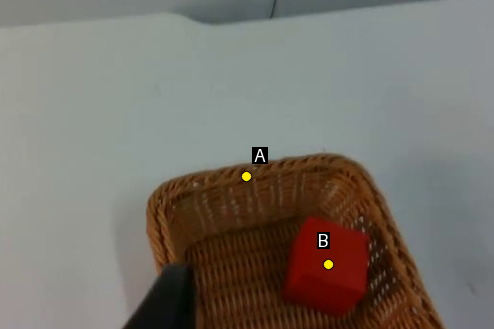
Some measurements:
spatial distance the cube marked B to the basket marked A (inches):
3.7
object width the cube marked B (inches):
2.5
